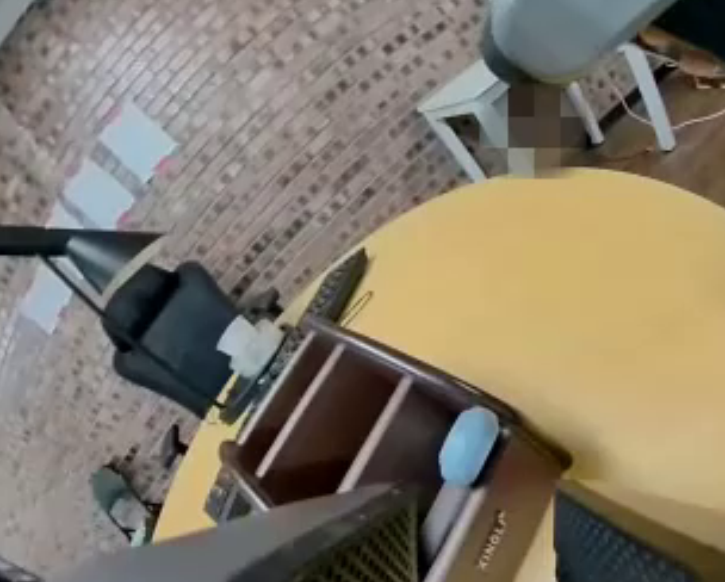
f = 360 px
Need depth of the surface at 301,249 from the camera. I need it in millimetres.
=> The surface at 301,249 sits about 1767 millimetres away.
Measure how far the surface at 404,134 and the utility knife at 468,452 are from each other. I need it in millimetres.
=> It's about 1716 millimetres.
At what distance from the camera does the utility knife at 468,452 appear? I need it in millimetres.
=> That's 130 millimetres.
Any idea how far the surface at 256,27 is from the surface at 232,125? I need it in millimetres.
=> I'd say 423 millimetres.
